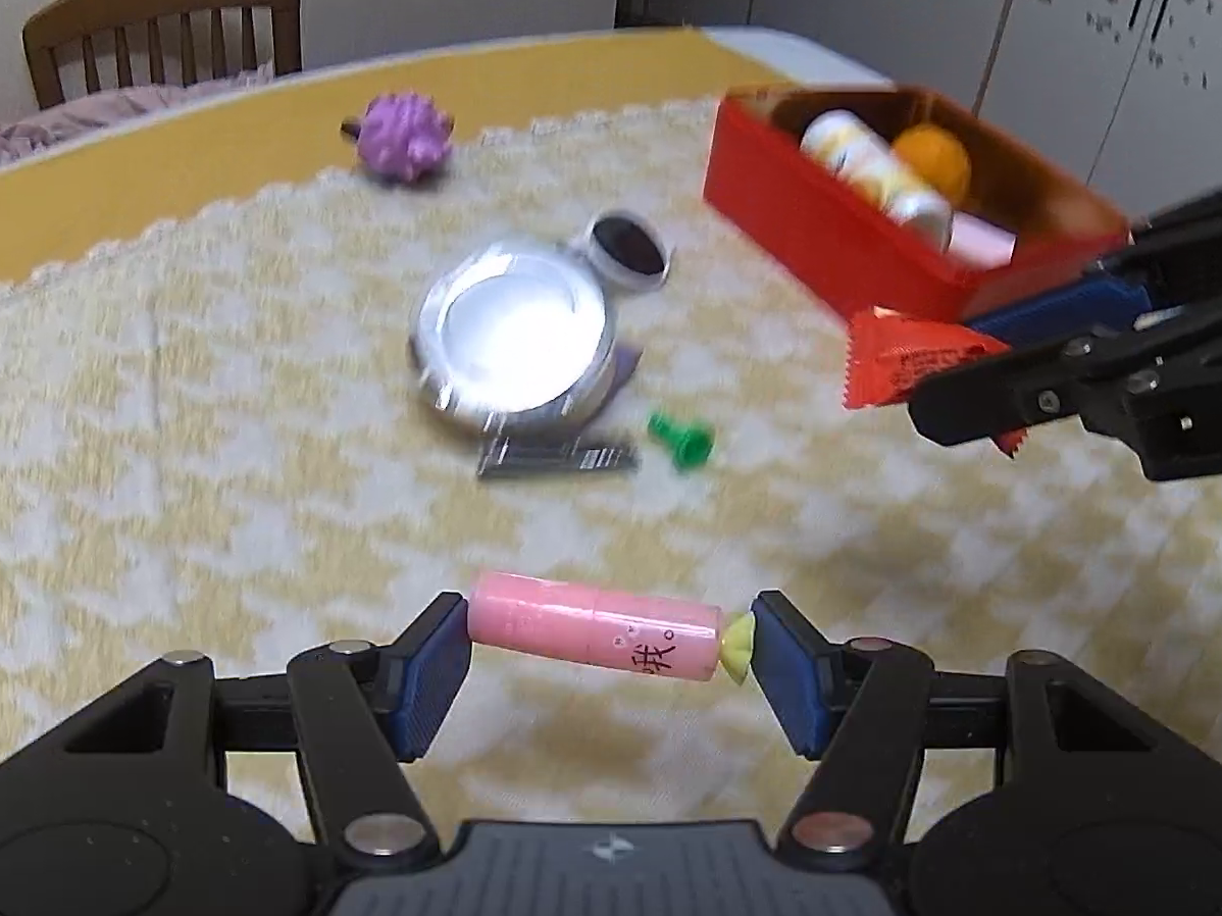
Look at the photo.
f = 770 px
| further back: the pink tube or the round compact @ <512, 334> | The round compact. |
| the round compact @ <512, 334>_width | 72 millimeters. |
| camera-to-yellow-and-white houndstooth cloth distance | 256 millimeters. |
